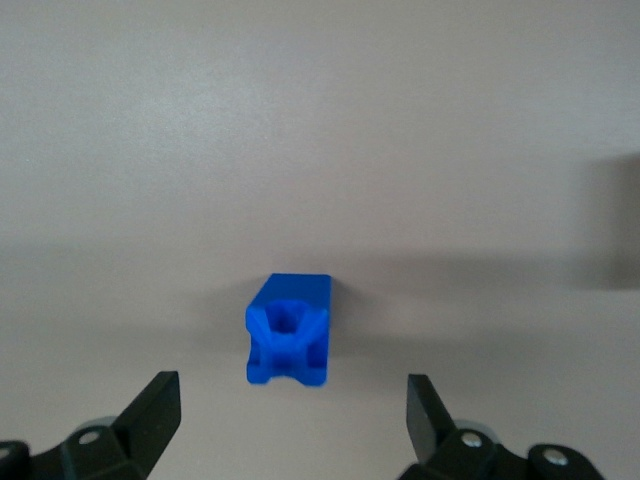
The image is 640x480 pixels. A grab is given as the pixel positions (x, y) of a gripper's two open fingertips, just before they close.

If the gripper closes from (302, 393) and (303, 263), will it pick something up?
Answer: Yes

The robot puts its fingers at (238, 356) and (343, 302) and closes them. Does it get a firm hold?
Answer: Yes

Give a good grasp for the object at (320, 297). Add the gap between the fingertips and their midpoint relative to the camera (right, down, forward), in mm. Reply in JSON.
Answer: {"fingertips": [[236, 329], [347, 332]], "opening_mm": 68, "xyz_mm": [-20, 54, 232]}

